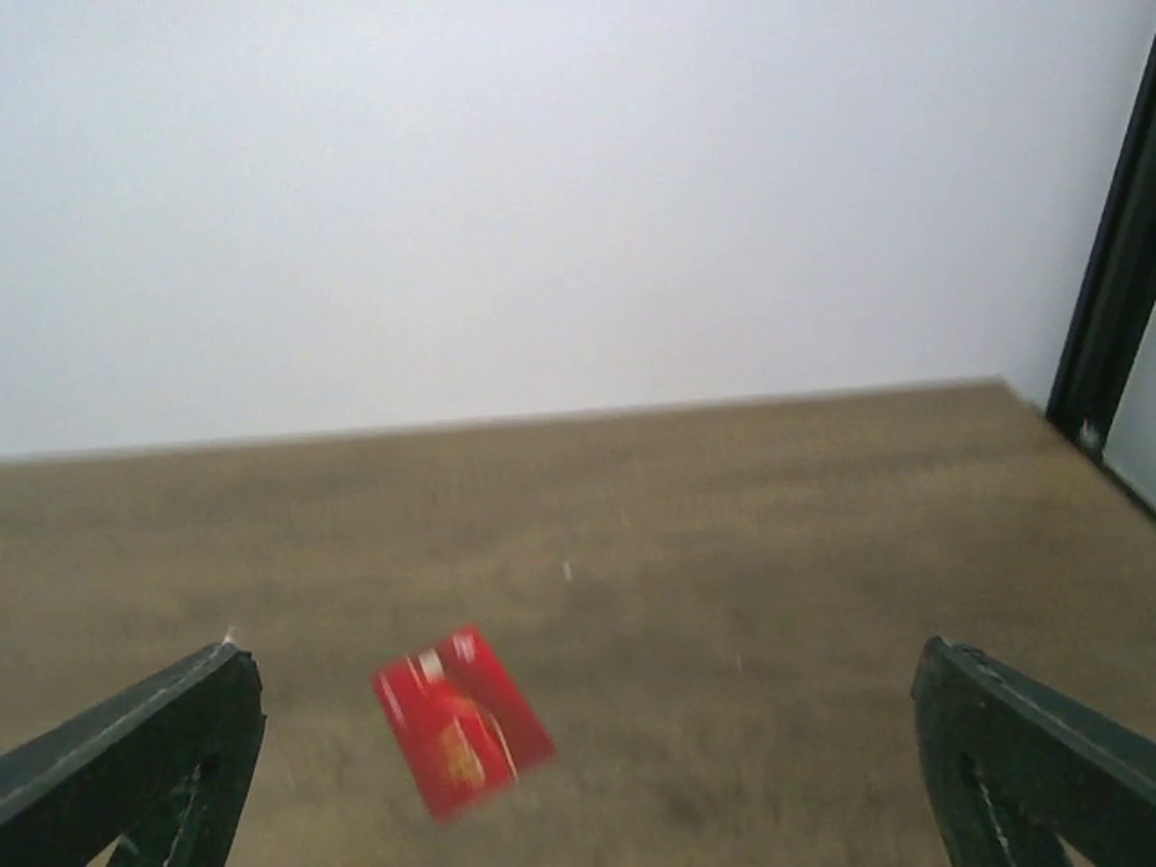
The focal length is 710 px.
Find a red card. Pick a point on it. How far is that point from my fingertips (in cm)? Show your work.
Where the fingertips would meet: pixel (586, 687), depth ≈ 9.5 cm
Red card: pixel (466, 732), depth ≈ 29.9 cm
Ahead = object depth - fingertip depth = 29.9 - 9.5 = 20.4 cm
Right of the fingertips ≈ -4.7 cm
Down from the fingertips ≈ 9.3 cm
Distance = sqrt(ahead^2 + right^2 + down^2) = sqrt(20.4^2 + (-4.7)^2 + 9.3^2) = 22.9 cm
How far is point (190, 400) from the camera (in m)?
0.531
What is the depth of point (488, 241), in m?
0.462
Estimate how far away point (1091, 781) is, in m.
0.063
